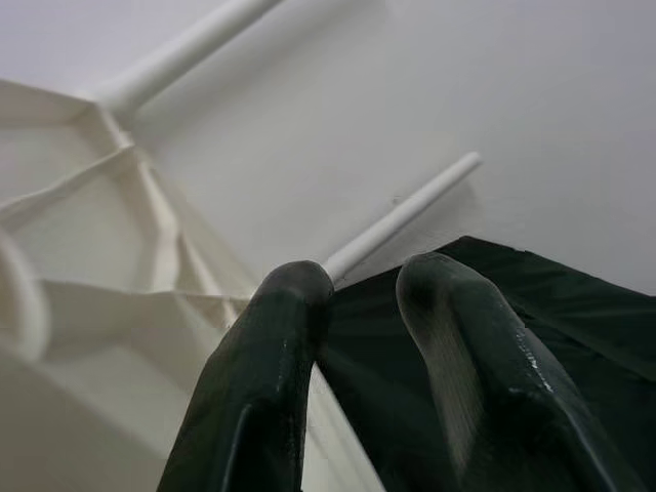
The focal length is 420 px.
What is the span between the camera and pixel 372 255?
0.594 metres

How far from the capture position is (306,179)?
0.532m

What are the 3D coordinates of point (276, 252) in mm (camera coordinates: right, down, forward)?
(-73, 9, 542)

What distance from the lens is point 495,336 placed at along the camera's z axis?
0.062 metres

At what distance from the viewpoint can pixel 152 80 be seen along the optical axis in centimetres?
39.6

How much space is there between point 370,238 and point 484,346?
1.709 ft

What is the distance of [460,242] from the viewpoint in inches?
24.69

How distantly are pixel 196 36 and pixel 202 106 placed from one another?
0.080 meters

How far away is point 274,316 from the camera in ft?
0.225

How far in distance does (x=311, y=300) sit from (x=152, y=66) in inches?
15.89

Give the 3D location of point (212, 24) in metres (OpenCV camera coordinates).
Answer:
(-0.120, -0.221, 0.409)

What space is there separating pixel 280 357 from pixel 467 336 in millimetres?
29

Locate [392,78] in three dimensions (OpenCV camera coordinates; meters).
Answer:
(0.077, -0.216, 0.531)

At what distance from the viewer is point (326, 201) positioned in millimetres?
549

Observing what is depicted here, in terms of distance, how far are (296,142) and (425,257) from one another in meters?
0.441

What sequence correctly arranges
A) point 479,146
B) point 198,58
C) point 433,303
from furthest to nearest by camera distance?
point 479,146 → point 198,58 → point 433,303

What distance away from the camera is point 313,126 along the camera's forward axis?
0.515m

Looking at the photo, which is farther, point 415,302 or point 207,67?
point 207,67

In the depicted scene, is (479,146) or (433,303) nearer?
(433,303)

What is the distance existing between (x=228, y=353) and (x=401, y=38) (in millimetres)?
551

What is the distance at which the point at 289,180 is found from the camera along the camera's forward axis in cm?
52.4

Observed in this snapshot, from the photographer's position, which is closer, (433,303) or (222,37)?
(433,303)

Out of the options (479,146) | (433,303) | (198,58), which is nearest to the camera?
(433,303)
